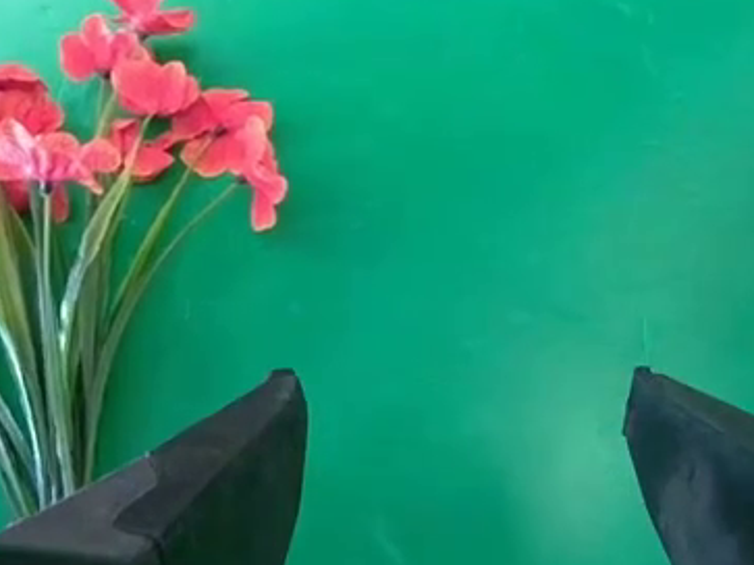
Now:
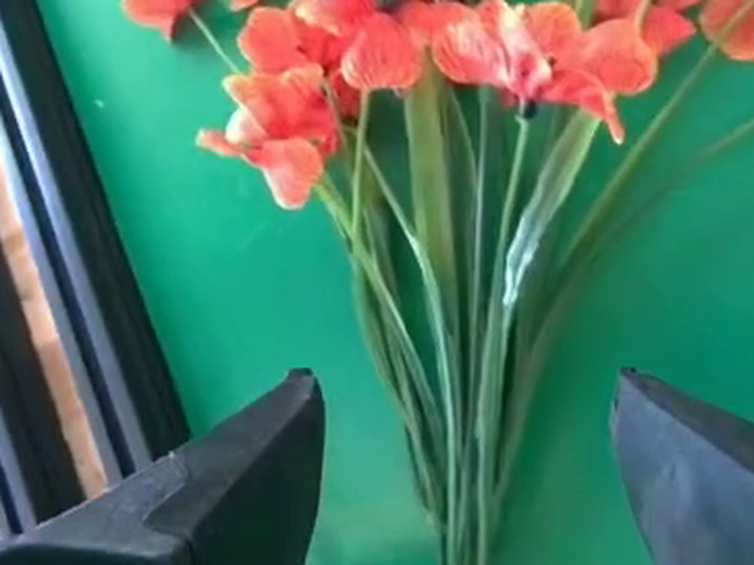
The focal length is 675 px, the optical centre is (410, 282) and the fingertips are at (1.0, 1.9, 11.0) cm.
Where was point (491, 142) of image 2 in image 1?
[47, 239]
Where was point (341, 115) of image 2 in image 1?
out of view
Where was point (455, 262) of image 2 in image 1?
[28, 323]
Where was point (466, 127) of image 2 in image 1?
[27, 233]
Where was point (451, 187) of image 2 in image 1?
[20, 272]
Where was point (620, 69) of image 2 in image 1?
[99, 159]
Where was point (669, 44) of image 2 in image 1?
[160, 168]
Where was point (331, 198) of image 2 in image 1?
out of view
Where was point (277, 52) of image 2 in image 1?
out of view
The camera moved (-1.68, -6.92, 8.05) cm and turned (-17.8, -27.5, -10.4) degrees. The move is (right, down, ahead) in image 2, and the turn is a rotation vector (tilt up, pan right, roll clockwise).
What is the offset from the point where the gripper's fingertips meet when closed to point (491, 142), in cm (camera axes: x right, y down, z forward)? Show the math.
Same point in image 1: (47, 239)
Lens distortion: small
Without the rotation = (47, 239) rotated by (17.8, 27.5, 10.4) degrees = (420, -2)
Disparity in y = -2 - 142 = -144 px
Pixels from centre = -2 - 282 = -284 px
Depth = (focal length * move down - pixels from centre * move ahead) / disparity = (675 * (-6.92) - (-284) * 8.05) / (-144) = (-4671 - (-2286.2)) / (-144) = -2384.8 / (-144) = 16.6 cm
Right of the camera = (x - centre x) * depth / focal length = (491 - 410) * 16.6 / 675 = 2.0 cm
Down from the camera = (y - centre y) * depth / focal length = (142 - 282) * 16.6 / 675 = -3.4 cm
From the fingertips = (right, down, depth) - fingertips = (2.0, -3.4, 16.6) - (1.0, 1.9, 11.0) = (1.0, -5.3, 5.6) cm
Is that point where the fingertips would close? no
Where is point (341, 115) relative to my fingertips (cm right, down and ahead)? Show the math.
Same point in image 1: out of view, so can't triangulate
Depth ~ 17.2 cm
Right of the camera = (x - centre x) * depth / focal length = (341 - 410) * 17.2 / 675 = -1.8 cm
Down from the camera = (y - centre y) * depth / focal length = (115 - 282) * 17.2 / 675 = -4.3 cm
From the fingertips = (right, down, depth) - fingertips = (-1.8, -4.3, 17.2) - (1.0, 1.9, 11.0) = (-2.8, -6.2, 6.2) cm
Is that point where the fingertips would close? no
